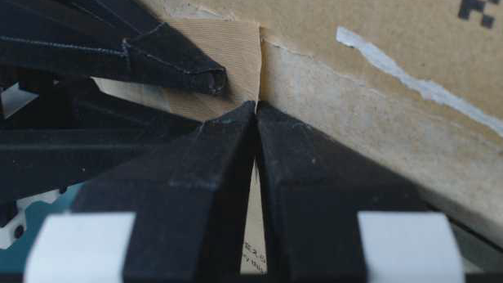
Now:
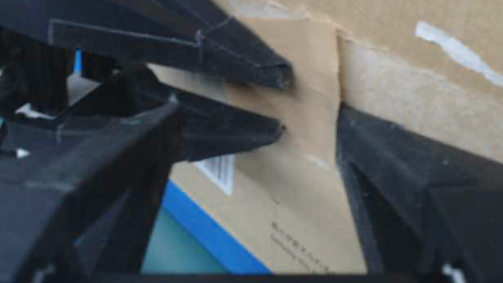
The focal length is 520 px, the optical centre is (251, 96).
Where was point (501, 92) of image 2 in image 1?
[417, 96]
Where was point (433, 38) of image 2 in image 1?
[352, 43]
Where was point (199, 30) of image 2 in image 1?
[125, 39]
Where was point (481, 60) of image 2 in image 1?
[396, 64]
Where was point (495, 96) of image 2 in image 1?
[412, 101]
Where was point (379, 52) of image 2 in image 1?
[304, 57]
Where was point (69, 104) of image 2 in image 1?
[4, 117]
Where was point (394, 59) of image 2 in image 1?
[319, 64]
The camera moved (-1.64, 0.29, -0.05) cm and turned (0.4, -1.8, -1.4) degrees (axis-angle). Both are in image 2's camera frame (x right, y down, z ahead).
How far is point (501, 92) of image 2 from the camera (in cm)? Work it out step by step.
Match in image 1: (417, 96)
Lens distortion: small
Without the rotation = (417, 96) rotated by (-0.4, 1.8, 1.4) degrees = (435, 104)
Parallax in x = 435 - 501 = -66 px
Pixels from centre = 435 - 251 = 184 px
Depth = (focal length * move right - pixels from centre * move ahead) / parallax = (520 * (-1.64) - 184 * (-0.05)) / (-66) = (-852.8 - (-9.2)) / (-66) = -843.6 / (-66) = 12.8 cm
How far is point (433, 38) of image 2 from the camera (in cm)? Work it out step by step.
Match in image 1: (352, 43)
Lens distortion: small
Without the rotation = (352, 43) rotated by (-0.4, 1.8, 1.4) degrees = (370, 49)
Parallax in x = 370 - 433 = -63 px
Pixels from centre = 370 - 251 = 119 px
Depth = (focal length * move right - pixels from centre * move ahead) / parallax = (520 * (-1.64) - 119 * (-0.05)) / (-63) = (-852.8 - (-5.95)) / (-63) = -846.85 / (-63) = 13.4 cm
